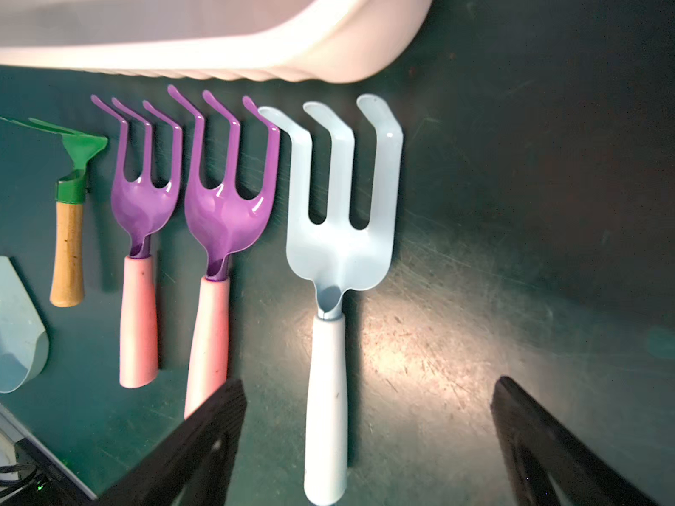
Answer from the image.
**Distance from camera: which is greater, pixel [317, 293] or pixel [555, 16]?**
pixel [317, 293]

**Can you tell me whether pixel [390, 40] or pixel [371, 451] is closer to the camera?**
pixel [390, 40]

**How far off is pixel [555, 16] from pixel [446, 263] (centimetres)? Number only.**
10.4

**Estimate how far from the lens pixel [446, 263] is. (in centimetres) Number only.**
13.8

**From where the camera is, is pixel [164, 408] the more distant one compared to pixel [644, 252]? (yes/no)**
Yes.

